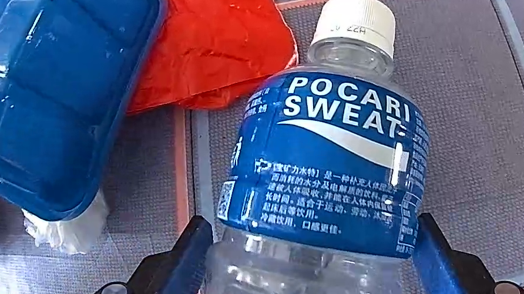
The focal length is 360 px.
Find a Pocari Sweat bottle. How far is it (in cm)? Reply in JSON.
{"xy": [322, 193], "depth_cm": 9.4}
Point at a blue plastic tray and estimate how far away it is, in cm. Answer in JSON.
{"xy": [24, 76], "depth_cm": 9.2}
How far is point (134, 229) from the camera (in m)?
0.151
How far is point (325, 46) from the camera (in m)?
0.124
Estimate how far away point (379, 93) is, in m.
0.104
